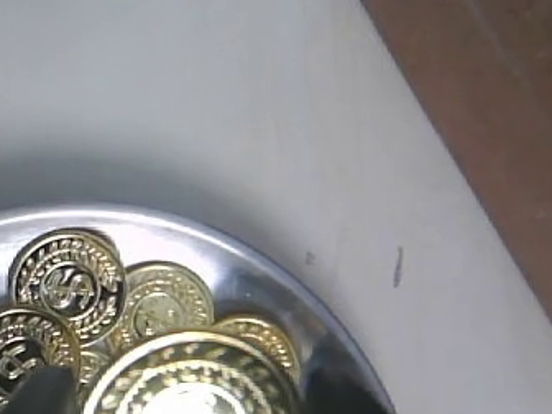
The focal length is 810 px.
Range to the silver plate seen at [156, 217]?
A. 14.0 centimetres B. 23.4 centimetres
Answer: B.
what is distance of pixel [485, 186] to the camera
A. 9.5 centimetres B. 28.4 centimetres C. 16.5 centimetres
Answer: B.
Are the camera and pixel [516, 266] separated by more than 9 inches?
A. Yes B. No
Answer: A.
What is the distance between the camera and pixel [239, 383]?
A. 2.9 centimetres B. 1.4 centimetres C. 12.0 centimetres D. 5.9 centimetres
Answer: C.
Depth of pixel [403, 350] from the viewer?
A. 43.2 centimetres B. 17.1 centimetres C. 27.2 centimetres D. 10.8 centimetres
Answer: C.
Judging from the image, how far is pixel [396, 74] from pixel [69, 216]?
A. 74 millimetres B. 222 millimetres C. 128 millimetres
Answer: C.
